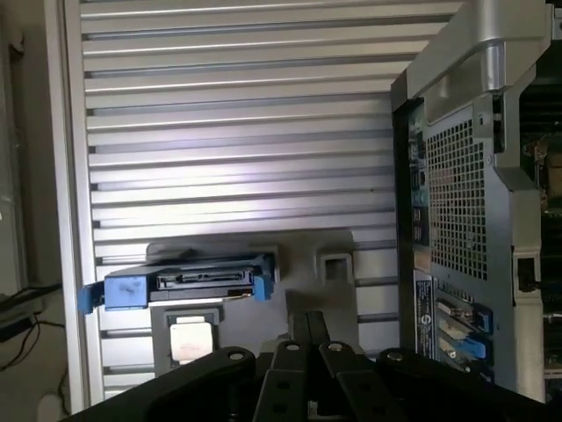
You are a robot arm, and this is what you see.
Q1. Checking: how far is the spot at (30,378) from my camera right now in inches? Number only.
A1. 47.6

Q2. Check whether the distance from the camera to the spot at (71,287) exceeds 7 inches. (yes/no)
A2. yes

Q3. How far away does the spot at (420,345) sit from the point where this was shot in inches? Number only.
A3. 13.7

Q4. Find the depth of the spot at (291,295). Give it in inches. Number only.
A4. 14.4

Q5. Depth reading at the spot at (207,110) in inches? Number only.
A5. 14.4

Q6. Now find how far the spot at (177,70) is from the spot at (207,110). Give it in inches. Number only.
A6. 2.1

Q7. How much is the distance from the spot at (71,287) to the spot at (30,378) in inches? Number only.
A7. 46.5

